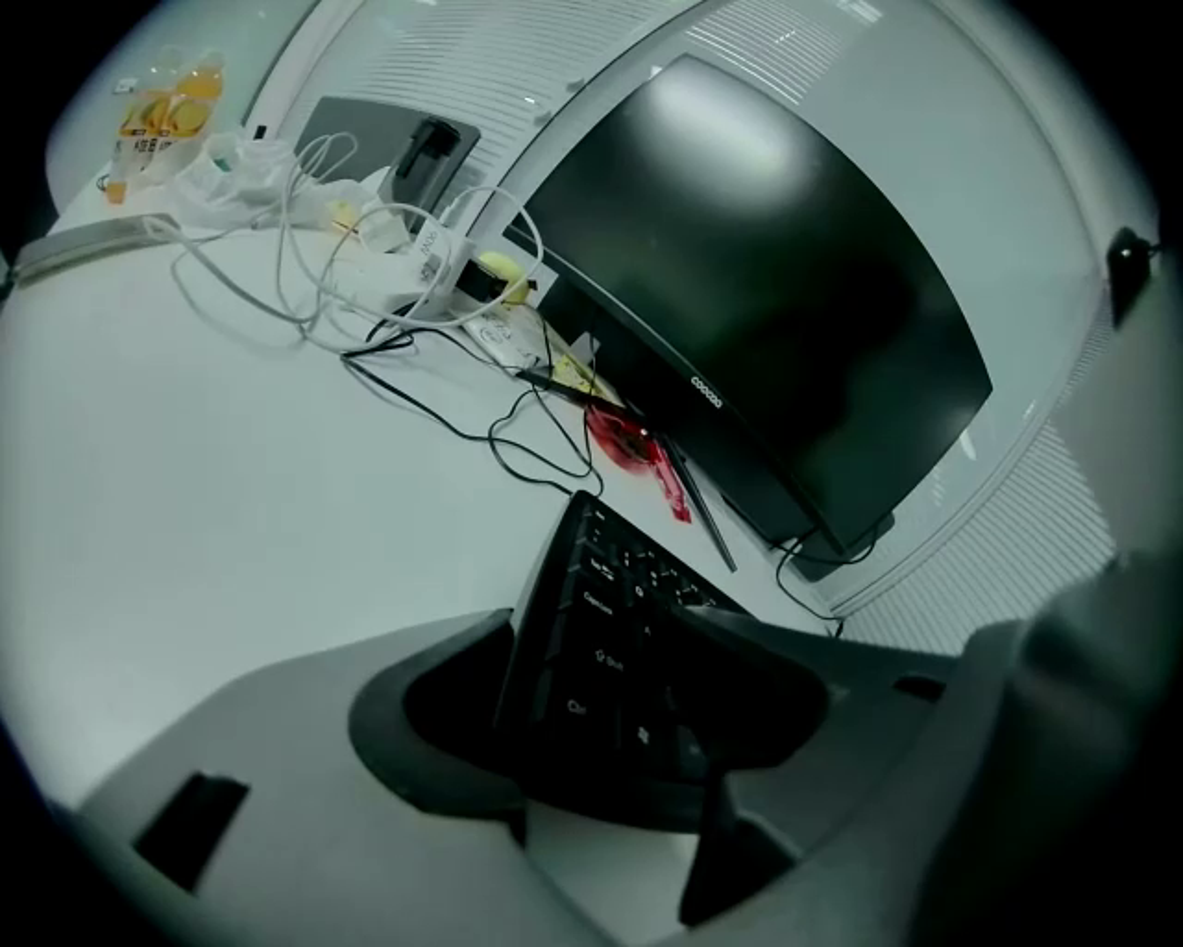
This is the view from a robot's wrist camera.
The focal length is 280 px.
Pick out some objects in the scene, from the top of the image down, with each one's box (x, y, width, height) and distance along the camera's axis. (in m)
1. white power strip: [333, 222, 140, 98], 0.163 m
2. yellow tape roll: [479, 252, 52, 53], 0.317 m
3. red plastic wrapper: [586, 405, 105, 118], 0.291 m

